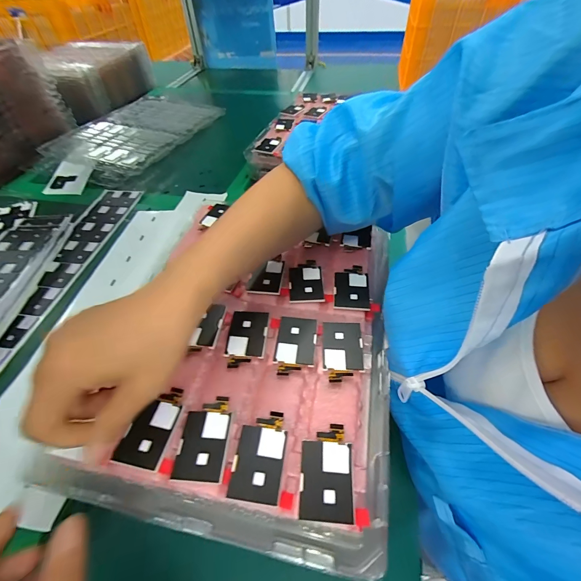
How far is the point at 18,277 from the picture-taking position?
40.2 cm

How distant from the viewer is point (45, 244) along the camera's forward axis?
1.471 feet

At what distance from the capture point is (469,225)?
0.602 ft

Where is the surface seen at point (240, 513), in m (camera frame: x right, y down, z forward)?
(-0.034, 0.149, 0.204)

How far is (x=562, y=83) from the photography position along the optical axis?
0.511 feet

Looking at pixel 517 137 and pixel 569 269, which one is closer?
pixel 569 269

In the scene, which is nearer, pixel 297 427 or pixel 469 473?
pixel 469 473

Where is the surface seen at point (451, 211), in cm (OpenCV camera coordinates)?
(10.2, -5.0, 19.4)

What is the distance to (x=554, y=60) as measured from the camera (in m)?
0.156

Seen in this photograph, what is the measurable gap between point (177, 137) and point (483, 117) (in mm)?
636

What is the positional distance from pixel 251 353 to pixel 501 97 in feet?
0.804

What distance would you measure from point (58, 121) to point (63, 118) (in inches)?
0.54

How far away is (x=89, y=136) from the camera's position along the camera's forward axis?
648 mm

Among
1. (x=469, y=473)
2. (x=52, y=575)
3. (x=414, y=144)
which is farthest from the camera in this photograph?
(x=414, y=144)

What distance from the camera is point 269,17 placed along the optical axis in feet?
3.294

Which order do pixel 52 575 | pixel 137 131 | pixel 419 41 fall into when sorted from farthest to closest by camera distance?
pixel 419 41, pixel 137 131, pixel 52 575

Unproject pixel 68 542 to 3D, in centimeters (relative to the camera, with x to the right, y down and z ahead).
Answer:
(-12.2, 13.8, 16.8)

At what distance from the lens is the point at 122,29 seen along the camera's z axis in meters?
1.453

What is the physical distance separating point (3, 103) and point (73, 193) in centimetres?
23.9

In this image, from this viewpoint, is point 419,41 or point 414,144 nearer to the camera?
point 414,144

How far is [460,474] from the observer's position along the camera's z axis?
0.647ft

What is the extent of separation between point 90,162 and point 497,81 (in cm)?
65.9

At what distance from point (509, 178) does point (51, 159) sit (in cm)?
76.5
